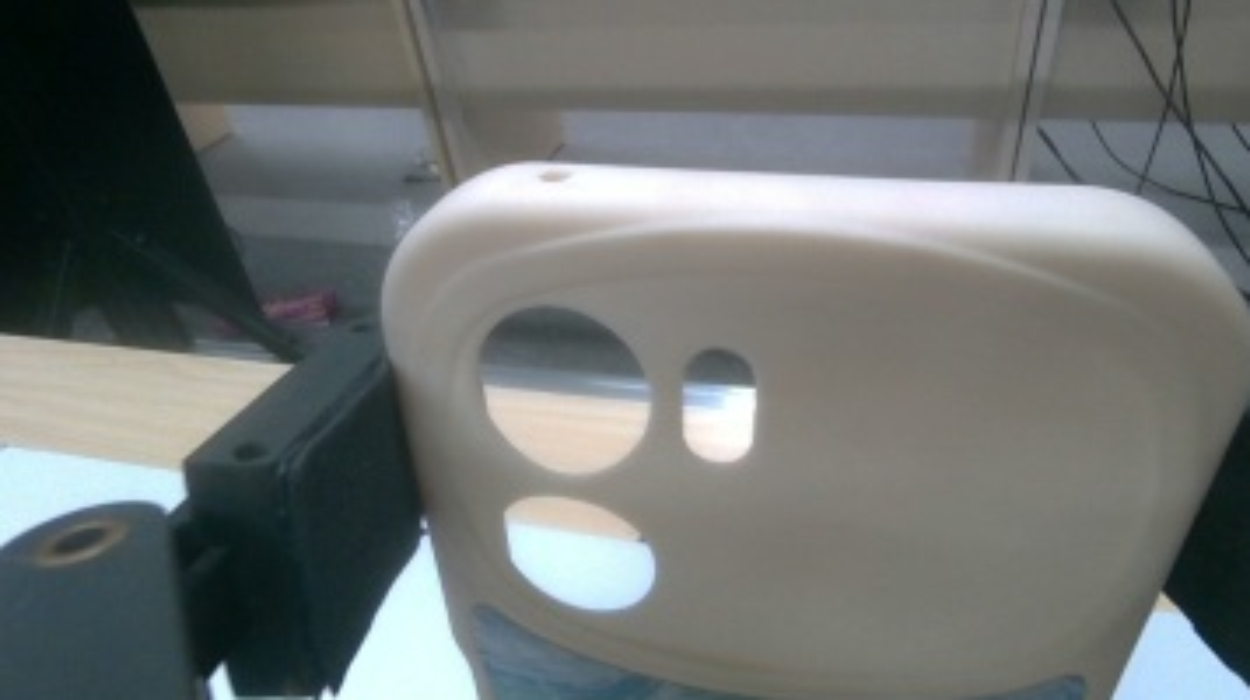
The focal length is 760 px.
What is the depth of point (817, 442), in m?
0.073
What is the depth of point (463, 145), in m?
1.728
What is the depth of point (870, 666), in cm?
8.1
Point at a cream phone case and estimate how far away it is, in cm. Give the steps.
Position in the image: (821, 446)
Endpoints: (411, 434), (1230, 434)
Span in the image = 1230 - 411 = 819 px
Real span: about 8.0 cm
Distance from the camera = focal length * real span / span in the image = 760 * 8.0 / 819 = 7.4 cm
